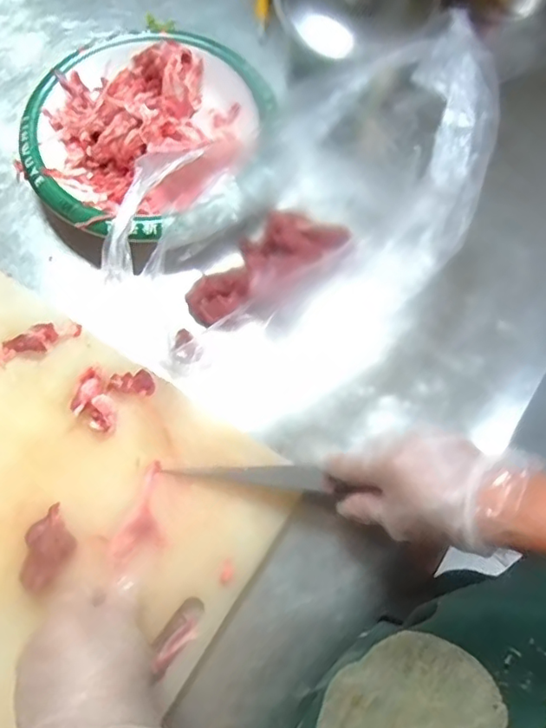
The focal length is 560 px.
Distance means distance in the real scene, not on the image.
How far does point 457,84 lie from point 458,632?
1.192 feet

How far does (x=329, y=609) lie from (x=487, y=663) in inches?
8.64

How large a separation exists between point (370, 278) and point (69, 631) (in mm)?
339

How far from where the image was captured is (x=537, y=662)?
0.226 meters

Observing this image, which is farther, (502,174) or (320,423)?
(502,174)

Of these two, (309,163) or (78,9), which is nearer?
(309,163)

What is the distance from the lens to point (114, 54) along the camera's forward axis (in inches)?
24.42

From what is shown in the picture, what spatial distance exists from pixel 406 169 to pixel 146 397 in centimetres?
31.2

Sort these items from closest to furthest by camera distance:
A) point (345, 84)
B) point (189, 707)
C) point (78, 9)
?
point (189, 707) → point (345, 84) → point (78, 9)

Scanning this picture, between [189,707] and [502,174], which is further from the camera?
[502,174]

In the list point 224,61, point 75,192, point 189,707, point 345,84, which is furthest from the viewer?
point 224,61

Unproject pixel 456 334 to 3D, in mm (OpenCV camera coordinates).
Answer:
(174, -28, 532)

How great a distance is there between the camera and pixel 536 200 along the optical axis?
1.981 ft

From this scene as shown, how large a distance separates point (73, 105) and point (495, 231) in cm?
46.8

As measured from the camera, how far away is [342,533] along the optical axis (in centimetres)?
45.3

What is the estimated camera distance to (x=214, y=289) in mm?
521

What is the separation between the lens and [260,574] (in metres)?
0.448

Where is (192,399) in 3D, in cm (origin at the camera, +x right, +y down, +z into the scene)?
(-7.1, 3.1, 49.5)

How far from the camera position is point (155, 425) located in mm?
482

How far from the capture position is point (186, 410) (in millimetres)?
491

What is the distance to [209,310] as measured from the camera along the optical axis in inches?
20.57

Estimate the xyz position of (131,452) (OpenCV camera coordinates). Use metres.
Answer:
(-0.119, 0.075, 0.470)

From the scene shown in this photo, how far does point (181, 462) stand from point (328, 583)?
15.4 centimetres
